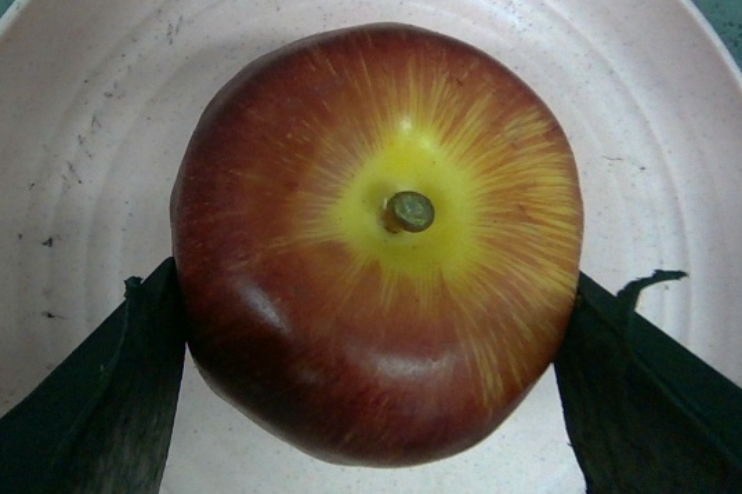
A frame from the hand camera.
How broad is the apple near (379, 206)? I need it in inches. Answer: Something like 2.5 inches.
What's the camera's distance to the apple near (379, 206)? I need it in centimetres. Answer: Around 8.3 centimetres.
